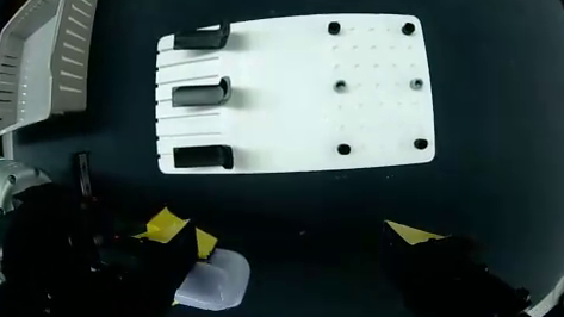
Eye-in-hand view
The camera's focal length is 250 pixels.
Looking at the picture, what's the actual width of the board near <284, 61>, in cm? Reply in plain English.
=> To fit around the board near <284, 61>, the fingers should spread 15.9cm.
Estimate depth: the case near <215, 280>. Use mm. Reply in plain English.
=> From the lens, the case near <215, 280> is about 104mm away.
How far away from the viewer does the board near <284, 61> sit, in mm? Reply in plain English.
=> Seen from the camera, the board near <284, 61> lies at a depth of 243mm.
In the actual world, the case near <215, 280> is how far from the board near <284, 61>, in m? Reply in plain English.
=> Going straight from the case near <215, 280> to the board near <284, 61> covers 0.202m.
